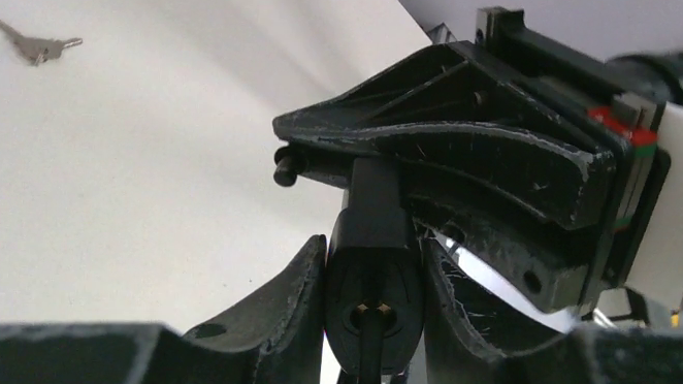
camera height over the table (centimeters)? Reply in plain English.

It's 32.6 cm up.

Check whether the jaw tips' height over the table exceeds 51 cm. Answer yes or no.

no

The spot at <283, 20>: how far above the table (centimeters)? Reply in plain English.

It's 0.0 cm up.

